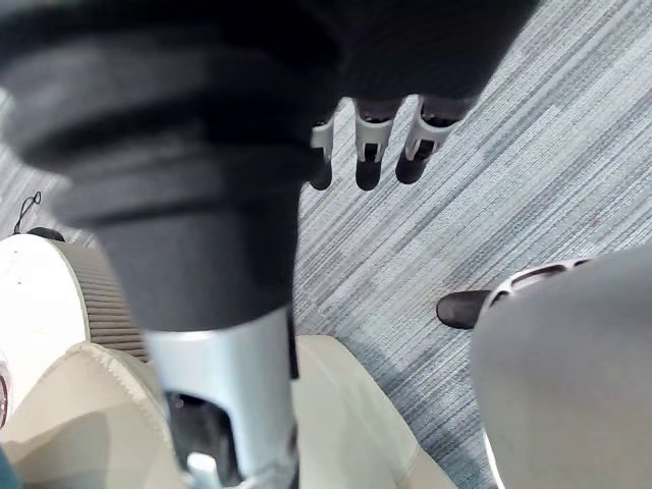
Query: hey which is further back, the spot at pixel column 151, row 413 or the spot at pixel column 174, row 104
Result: the spot at pixel column 151, row 413
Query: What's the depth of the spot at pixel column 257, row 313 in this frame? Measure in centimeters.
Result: 6.6 centimeters
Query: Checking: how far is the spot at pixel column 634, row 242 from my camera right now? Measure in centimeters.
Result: 45.9 centimeters
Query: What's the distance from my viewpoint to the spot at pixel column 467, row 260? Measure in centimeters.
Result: 54.7 centimeters
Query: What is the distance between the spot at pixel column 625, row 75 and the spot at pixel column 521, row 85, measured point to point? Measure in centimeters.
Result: 15.4 centimeters
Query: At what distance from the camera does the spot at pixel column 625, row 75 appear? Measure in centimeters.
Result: 49.9 centimeters
